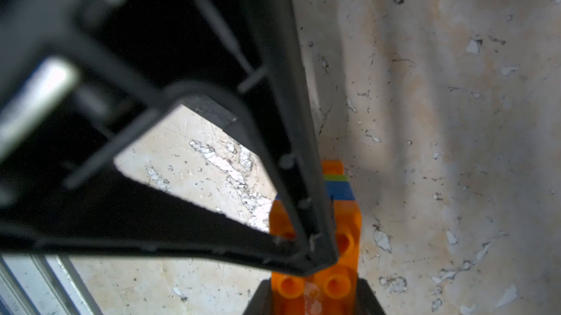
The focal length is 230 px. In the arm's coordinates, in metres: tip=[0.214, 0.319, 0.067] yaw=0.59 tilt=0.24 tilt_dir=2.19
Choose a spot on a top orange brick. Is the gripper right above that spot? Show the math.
Top orange brick: pixel (337, 284)
Where the gripper would land: (306, 292)
Error right in the picture ~ 0.012 m
Error up in the picture ~ 0.014 m
Picture right, in the arm's axes = (cos(yaw), sin(yaw)) = (cos(0.59), sin(0.59)) = (0.831, 0.556)
Picture up, in the arm's axes = (-sin(yaw), cos(yaw)) = (-0.556, 0.831)
Move = error right * picture right + error up * picture up = 0.012 * (0.831, 0.556) + 0.014 * (-0.556, 0.831) = (0.002, 0.018) m
New position = tip + move = (0.214, 0.319) + (0.002, 0.018) = (0.216, 0.337) m
Distance to move = sqrt(0.002**2 + 0.018**2) = 0.018 m
Lined up (within 0.02 m)? 0.018 < 0.02, so yes
